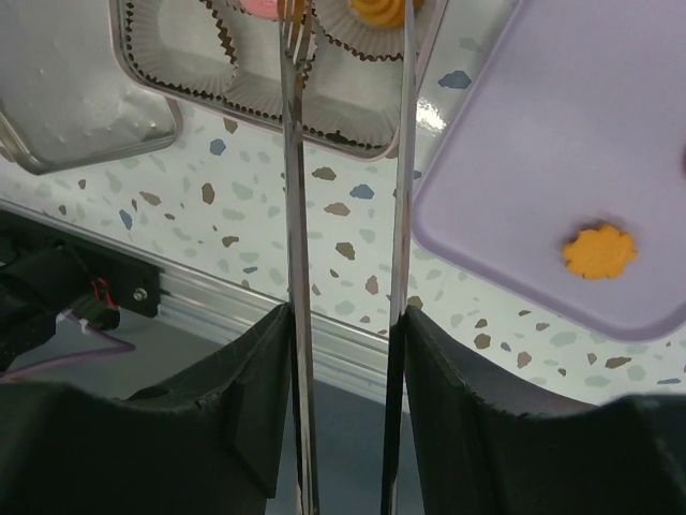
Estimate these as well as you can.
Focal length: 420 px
Roughly where is the orange cookie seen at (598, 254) relative to the camera, in m? Use x right, y down, z forward for the axes and give x, y, z. -> (0.171, -0.006, 0.289)
